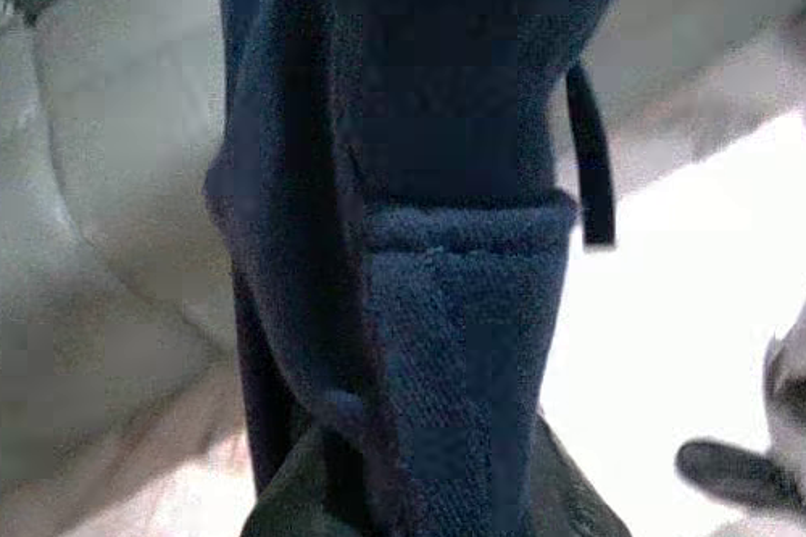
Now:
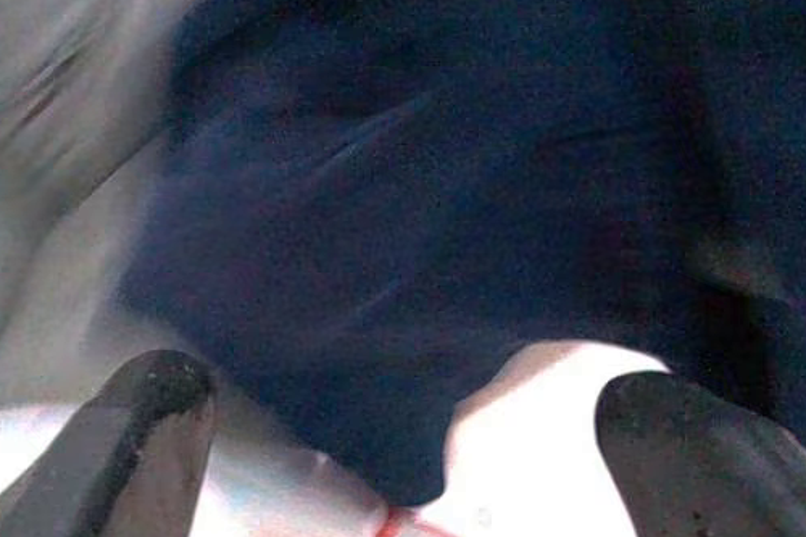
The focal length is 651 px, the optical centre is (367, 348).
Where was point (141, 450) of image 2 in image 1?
on the gripper
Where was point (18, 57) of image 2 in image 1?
out of view
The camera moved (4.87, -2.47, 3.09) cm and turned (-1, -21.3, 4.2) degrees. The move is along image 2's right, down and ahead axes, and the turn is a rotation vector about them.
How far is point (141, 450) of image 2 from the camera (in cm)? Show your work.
In image 1: it moves with the camera, so can't triangulate
Depth by eye ≈ 7.0 cm
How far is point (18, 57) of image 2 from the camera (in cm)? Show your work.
In image 1: out of view, so can't triangulate
Depth by eye ≈ 87.1 cm
